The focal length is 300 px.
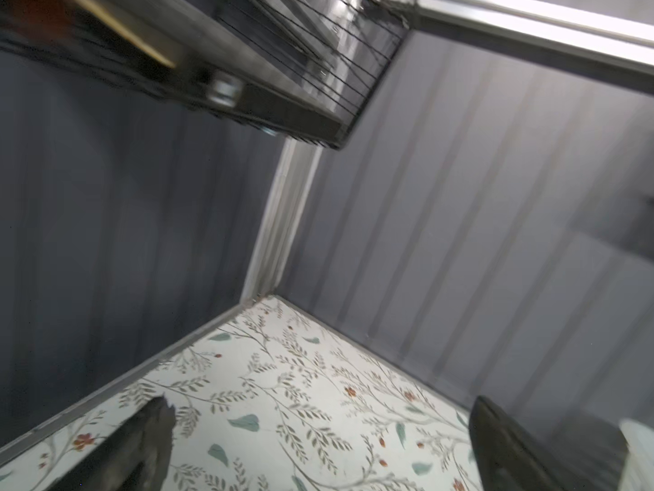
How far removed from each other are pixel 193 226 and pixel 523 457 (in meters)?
0.349

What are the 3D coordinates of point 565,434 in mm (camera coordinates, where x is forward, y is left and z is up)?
(439, -330, -245)

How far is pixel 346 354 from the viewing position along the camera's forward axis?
0.458m

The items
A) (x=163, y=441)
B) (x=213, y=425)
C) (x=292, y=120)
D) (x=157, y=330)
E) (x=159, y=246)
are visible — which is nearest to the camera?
(x=163, y=441)

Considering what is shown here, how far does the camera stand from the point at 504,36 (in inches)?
14.87

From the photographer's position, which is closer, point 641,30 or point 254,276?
point 641,30

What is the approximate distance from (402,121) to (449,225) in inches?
6.09

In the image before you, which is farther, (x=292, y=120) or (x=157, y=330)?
(x=157, y=330)

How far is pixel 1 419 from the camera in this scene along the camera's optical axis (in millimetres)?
239

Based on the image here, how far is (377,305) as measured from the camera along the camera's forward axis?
50.6 centimetres

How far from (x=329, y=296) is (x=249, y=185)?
0.226m

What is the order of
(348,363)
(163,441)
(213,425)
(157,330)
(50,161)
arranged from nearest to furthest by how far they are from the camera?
(163,441) → (50,161) → (213,425) → (157,330) → (348,363)

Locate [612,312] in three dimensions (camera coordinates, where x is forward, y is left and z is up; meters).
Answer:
(0.395, -0.356, -0.078)

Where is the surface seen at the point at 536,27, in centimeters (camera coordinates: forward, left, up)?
(35.5, -24.1, 23.6)

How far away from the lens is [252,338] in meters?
0.412

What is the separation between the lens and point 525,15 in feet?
1.170

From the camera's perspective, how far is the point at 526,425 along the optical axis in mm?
455

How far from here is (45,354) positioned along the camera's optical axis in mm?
253

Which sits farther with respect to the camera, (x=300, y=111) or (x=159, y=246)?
(x=159, y=246)

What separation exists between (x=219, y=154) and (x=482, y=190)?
0.342 m

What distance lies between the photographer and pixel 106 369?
0.319 meters

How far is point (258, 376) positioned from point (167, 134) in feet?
0.863

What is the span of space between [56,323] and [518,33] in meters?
0.553
